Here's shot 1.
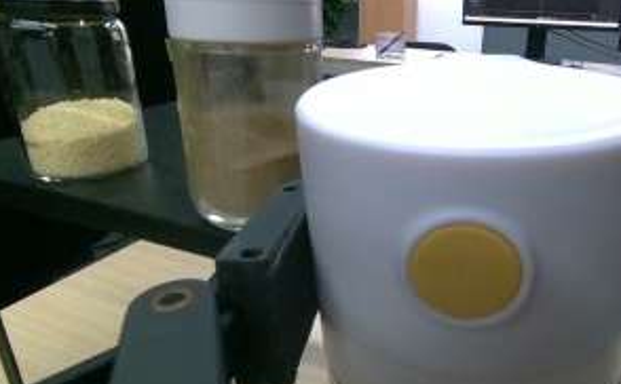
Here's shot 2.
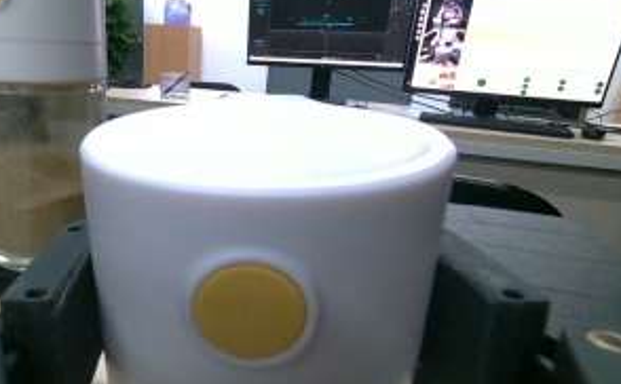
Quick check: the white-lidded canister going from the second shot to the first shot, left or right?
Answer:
Right
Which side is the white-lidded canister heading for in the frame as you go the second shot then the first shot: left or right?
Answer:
Right
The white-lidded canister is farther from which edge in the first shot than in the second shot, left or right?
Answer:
Left
